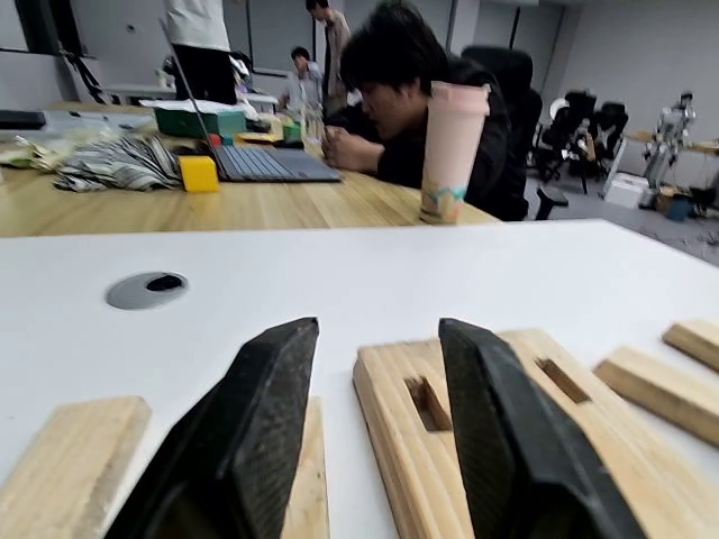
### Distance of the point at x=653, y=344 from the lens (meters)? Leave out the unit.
0.289

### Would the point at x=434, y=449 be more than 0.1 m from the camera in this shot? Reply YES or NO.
YES

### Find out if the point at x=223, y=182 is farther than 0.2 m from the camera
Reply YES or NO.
YES

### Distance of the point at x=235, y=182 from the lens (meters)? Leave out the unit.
0.575

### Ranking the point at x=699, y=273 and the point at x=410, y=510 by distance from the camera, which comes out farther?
point at x=699, y=273

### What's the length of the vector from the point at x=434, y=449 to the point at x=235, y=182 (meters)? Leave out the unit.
0.559

